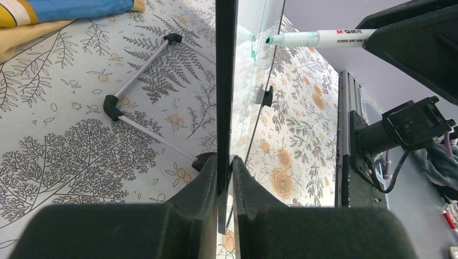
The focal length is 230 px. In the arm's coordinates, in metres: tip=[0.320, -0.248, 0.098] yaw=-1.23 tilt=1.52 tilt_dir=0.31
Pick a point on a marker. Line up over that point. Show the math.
Marker: at (331, 38)
Spot straight below the gripper: (171, 201)
Gap right in the image ≈ 0.021 m
Gap up in the image ≈ 0.052 m
Image right, in the arm's axes = (cos(yaw), sin(yaw)) = (cos(-1.23), sin(-1.23)) = (0.334, -0.942)
Image up, in the arm's axes = (-sin(yaw), cos(yaw)) = (0.942, 0.334)
Move = gap right · image right + gap up · image up = 0.021 · (0.334, -0.942) + 0.052 · (0.942, 0.334) = (0.056, -0.002) m
Target = tip + move = (0.320, -0.248) + (0.056, -0.002) = (0.376, -0.250) m
Distance to move = √(0.056² + (-0.002)²) = 0.056 m
Lined up before the move (within 0.02 m)? 0.056 ≥ 0.02, so no
